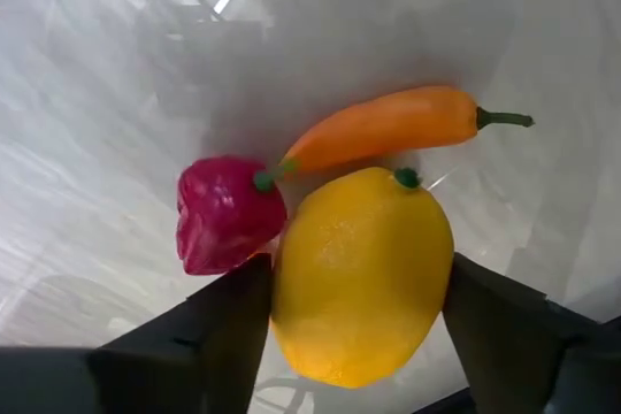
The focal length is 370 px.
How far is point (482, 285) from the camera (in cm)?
8.2
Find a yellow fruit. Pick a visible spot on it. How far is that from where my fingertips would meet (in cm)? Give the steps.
Where the fingertips would meet: at (358, 276), depth ≈ 11.0 cm
Yellow fruit: at (365, 258), depth ≈ 8.8 cm
Ahead = object depth − fingertip depth = 8.8 − 11.0 = -2.2 cm
Right of the fingertips ≈ 0.0 cm
Down from the fingertips ≈ -0.8 cm
Distance = √(ahead² + right² + down²) = √((-2.2)² + 0.0² + (-0.8)²) = 2.3 cm
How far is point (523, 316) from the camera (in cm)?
6.7
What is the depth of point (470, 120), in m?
0.098
